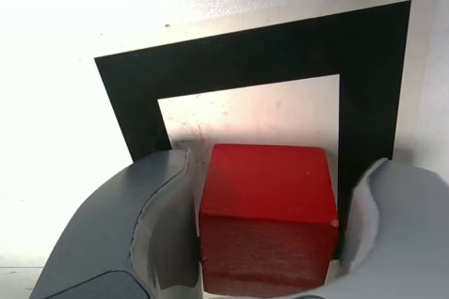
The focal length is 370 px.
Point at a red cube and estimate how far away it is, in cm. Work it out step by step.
Location: (269, 224)
Endpoints: (199, 218), (337, 223)
Span in the image = √((337 − 199)² + (223 − 218)²) = 138 px
True span ≈ 3.9 cm
Distance from the camera = focal length × true span / span in the image = 370 × 3.9 / 138 = 10.5 cm
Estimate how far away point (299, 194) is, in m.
0.112
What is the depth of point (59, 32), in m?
0.122
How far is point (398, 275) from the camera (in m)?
0.064
